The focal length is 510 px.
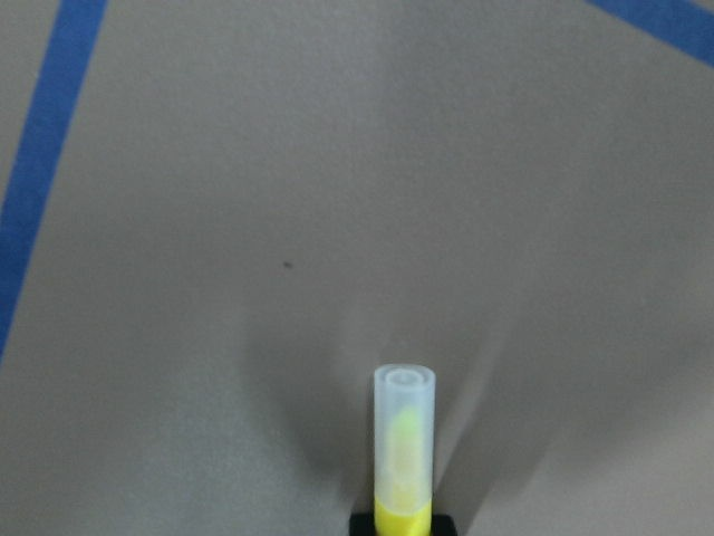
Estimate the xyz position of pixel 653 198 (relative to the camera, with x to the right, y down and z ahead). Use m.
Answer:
(0.076, -0.017, 0.132)

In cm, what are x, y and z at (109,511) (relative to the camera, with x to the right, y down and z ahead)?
(-7.2, 7.2, 15.0)

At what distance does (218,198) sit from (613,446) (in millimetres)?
130

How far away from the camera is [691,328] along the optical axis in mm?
140

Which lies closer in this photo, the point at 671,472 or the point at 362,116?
the point at 362,116

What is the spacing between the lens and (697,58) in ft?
0.407

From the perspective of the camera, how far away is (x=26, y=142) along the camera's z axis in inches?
4.96

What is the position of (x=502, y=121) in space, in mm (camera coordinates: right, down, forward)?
(36, -36, 127)

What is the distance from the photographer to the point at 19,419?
0.469 feet

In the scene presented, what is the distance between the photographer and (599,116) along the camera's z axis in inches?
4.99

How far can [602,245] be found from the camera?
0.441ft

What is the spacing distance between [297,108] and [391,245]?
41 mm

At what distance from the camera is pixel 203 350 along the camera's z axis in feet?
0.457

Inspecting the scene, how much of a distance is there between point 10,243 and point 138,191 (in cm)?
3.7

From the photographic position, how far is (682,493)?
15.2cm

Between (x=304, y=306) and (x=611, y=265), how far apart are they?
0.082 metres

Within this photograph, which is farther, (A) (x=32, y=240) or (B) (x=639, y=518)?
(B) (x=639, y=518)

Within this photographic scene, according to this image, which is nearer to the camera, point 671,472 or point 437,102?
point 437,102

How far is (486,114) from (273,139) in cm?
5.3

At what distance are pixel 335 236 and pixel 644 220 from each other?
0.080 m

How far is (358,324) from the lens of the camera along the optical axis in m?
0.138
